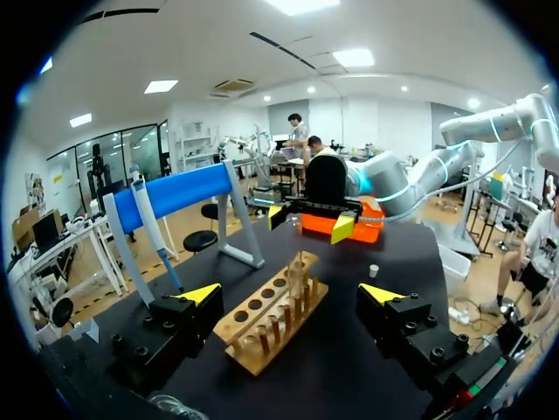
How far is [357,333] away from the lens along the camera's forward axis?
0.894 feet

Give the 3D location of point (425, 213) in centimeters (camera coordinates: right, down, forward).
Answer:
(242.4, -9.1, 263.8)

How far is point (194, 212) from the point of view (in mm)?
3178

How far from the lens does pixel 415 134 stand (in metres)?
3.786

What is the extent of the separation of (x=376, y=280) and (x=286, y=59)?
11.456ft

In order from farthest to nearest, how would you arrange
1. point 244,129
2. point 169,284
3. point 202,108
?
1. point 244,129
2. point 202,108
3. point 169,284

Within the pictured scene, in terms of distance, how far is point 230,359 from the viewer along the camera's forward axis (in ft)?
0.764

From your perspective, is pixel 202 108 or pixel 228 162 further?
pixel 202 108

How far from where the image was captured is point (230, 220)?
8.818ft

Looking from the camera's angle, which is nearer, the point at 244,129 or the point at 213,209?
the point at 213,209

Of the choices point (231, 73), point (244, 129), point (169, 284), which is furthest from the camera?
point (244, 129)

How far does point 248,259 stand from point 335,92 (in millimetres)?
5250

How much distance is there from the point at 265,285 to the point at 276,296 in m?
0.030

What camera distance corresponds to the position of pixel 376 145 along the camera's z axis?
4.373 m

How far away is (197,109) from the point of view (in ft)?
12.945

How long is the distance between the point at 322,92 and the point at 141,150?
5532 millimetres

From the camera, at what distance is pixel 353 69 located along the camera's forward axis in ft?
8.506

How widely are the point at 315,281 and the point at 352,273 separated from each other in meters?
0.150

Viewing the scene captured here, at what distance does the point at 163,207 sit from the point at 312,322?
1.134 feet

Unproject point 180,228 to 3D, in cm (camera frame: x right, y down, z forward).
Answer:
(-168.0, 15.1, 253.0)

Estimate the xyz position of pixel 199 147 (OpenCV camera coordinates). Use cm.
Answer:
(-237.5, -190.7, 427.9)

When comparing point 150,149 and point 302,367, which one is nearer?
point 302,367

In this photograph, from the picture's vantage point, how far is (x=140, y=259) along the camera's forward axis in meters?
1.728
